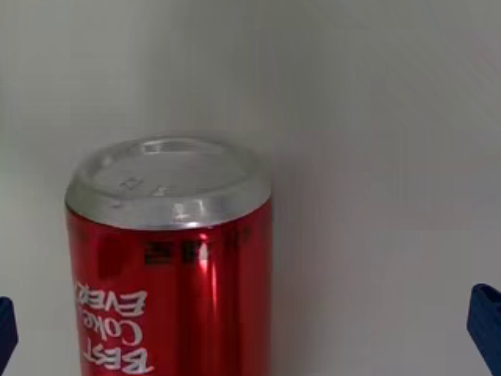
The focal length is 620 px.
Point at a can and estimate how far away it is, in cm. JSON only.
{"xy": [174, 267], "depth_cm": 13.8}
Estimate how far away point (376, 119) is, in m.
0.164
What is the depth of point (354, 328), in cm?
18.4
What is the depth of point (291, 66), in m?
0.167
